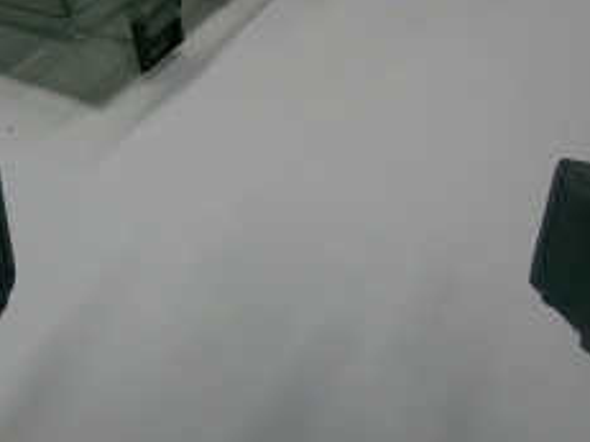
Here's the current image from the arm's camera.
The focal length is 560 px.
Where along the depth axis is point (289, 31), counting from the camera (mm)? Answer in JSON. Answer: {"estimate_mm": 257}
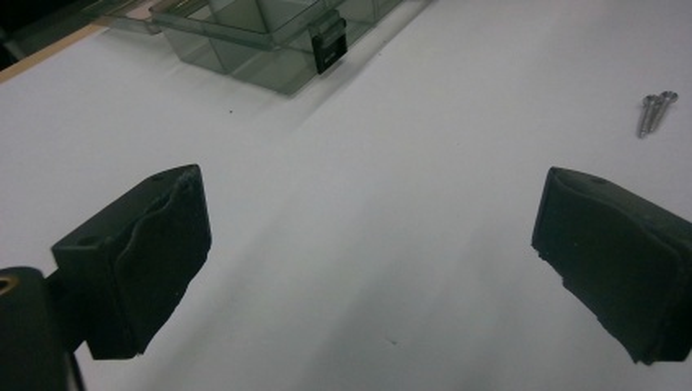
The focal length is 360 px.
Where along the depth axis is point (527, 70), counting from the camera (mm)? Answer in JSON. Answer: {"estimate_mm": 202}
